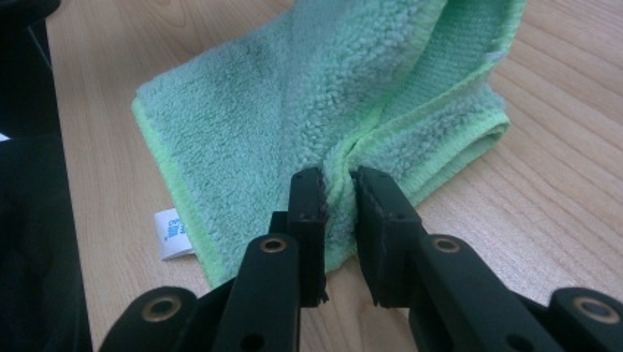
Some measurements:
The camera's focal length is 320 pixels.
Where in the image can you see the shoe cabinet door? No shoe cabinet door in view, so I can't say.
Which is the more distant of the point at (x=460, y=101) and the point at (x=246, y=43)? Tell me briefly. The point at (x=246, y=43) lies farther out.
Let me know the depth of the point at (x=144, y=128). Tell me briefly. About 0.154 m from the camera.
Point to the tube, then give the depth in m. I can't answer that: there isn't a tube in the photo.
